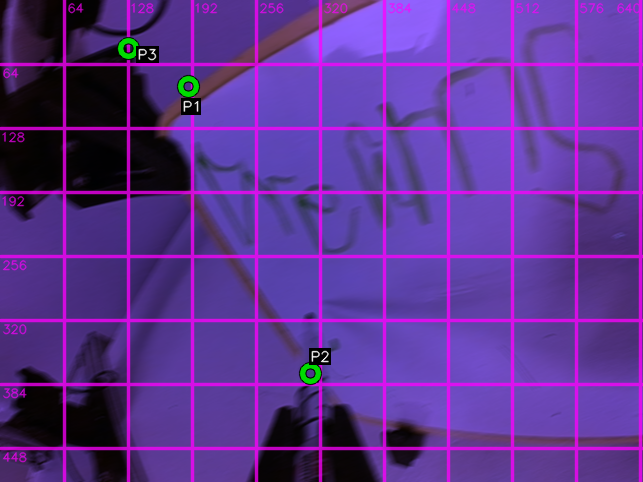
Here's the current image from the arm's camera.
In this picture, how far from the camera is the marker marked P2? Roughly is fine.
11cm.
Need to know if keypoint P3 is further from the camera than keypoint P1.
No.
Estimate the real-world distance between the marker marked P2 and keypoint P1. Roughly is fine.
54cm.
